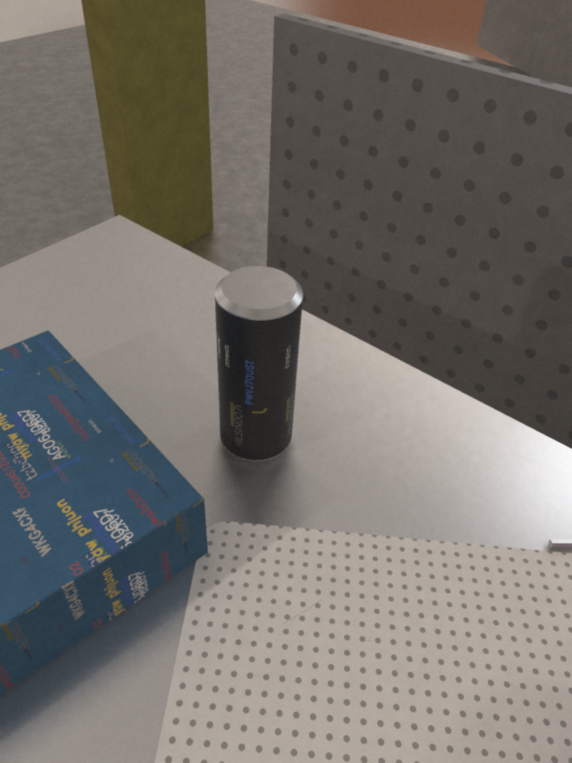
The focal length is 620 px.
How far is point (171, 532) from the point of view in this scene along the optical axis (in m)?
0.347

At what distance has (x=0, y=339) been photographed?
0.530 m

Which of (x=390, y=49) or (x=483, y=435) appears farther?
(x=390, y=49)

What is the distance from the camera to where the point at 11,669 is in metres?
0.316

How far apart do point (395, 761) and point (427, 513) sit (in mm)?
154

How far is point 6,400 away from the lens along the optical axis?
39.8 centimetres

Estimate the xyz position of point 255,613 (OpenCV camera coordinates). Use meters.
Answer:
(-0.018, 0.135, 0.362)

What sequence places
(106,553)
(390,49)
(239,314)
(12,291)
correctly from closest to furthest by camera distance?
(106,553) → (239,314) → (12,291) → (390,49)

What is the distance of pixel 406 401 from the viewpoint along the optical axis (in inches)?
19.60

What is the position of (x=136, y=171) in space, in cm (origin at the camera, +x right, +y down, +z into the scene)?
(-49.2, -69.3, 204.6)

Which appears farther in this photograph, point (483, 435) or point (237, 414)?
point (483, 435)

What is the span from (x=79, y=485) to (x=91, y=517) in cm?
2.4

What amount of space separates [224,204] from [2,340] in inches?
88.66

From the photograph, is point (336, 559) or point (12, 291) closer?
point (336, 559)

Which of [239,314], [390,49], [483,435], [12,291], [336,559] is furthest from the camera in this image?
[390,49]

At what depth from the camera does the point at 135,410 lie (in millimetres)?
477

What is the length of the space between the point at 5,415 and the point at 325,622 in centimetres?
23.3

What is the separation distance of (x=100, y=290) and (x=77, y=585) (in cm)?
34.1

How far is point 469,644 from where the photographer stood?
35.4 cm

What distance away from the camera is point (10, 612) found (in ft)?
0.973

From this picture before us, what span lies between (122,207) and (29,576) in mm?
2014

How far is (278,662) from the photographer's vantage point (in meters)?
0.342

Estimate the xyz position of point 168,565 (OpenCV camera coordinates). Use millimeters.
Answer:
(-69, 108, 365)
